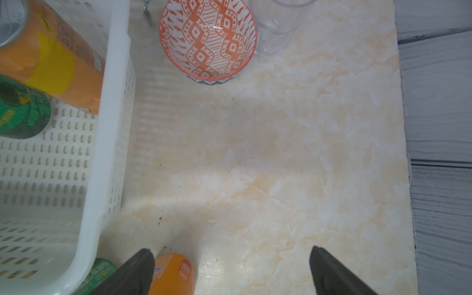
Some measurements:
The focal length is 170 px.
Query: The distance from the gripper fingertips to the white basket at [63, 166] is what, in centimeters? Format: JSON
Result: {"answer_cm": 25.5}
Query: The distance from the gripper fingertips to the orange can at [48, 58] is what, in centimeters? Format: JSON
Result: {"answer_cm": 19.3}
